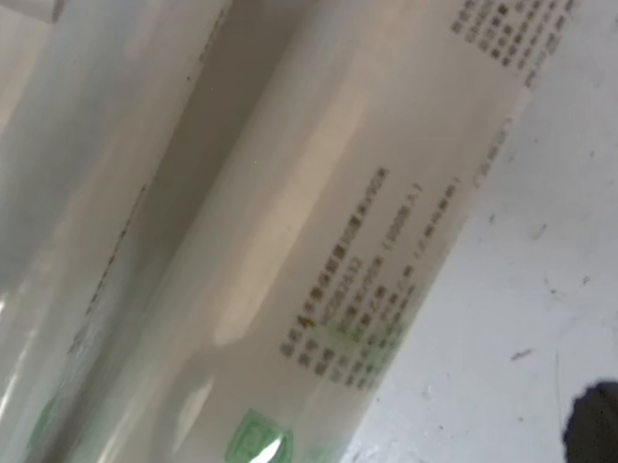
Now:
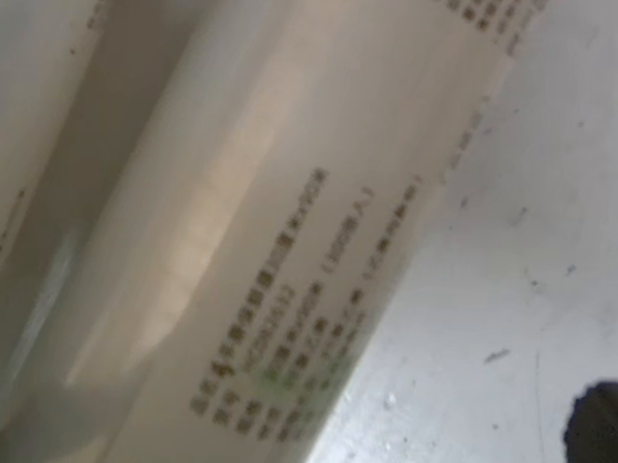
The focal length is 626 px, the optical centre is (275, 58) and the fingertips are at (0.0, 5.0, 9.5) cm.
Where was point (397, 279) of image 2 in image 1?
[440, 262]
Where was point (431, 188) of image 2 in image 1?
[467, 189]
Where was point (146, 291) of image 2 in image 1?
[246, 259]
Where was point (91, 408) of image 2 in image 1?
[203, 351]
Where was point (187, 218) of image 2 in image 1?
[278, 204]
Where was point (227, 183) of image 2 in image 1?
[309, 177]
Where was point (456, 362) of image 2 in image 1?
[485, 359]
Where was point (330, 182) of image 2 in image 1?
[389, 178]
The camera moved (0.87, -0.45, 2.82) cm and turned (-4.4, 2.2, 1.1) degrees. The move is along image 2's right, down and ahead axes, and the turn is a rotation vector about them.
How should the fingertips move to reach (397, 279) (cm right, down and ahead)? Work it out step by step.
Same point in image 1: (440, 262)
Lens distortion: small
Without the rotation = (440, 262) rotated by (4.4, -2.2, -1.1) degrees = (415, 206)
Disparity in y = 206 - 279 = -73 px
Pixels from centre = 206 - 58 = 148 px
Depth = (focal length · move down - pixels from centre · move ahead) / disparity = (626 · (-0.45) - 148 · 2.82) / (-73) = (-281.7 - 417.36) / (-73) = -699.06 / (-73) = 9.6 cm
Right of the camera ≈ 1.9 cm
Down from the camera ≈ 3.2 cm
From the fingertips = (right, down, depth) - fingertips = (1.9, 3.2, 9.6) - (0.0, 5.0, 9.5) = (1.9, -1.8, 0.1) cm
Is that point where the fingertips would close? maybe
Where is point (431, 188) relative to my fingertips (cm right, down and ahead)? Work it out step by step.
Same point in image 1: (467, 189)
Lens distortion: small
Without the rotation = (467, 189) rotated by (4.4, -2.2, -1.1) degrees = (441, 135)
Disparity in y = 135 - 188 = -53 px
Pixels from centre = 135 - 58 = 77 px
Depth = (focal length · move down - pixels from centre · move ahead) / disparity = (626 · (-0.45) - 77 · 2.82) / (-53) = (-281.7 - 217.14) / (-53) = -498.84 / (-53) = 9.4 cm
Right of the camera ≈ 2.3 cm
Down from the camera ≈ 1.8 cm
From the fingertips = (right, down, depth) - fingertips = (2.3, 1.8, 9.4) - (0.0, 5.0, 9.5) = (2.3, -3.2, -0.1) cm
Is that point where the fingertips would close? no
